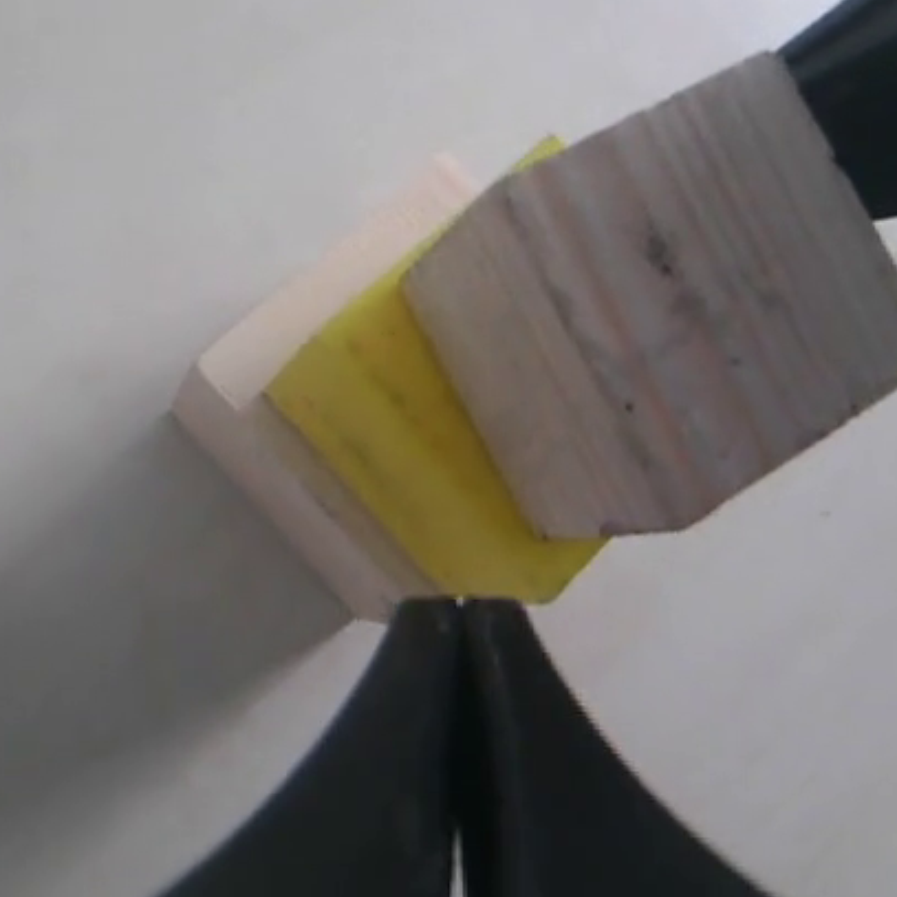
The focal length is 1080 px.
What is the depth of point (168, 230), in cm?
30.8
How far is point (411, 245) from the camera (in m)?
0.244
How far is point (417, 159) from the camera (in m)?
0.335
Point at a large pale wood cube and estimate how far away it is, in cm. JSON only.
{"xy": [671, 303], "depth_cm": 13.9}
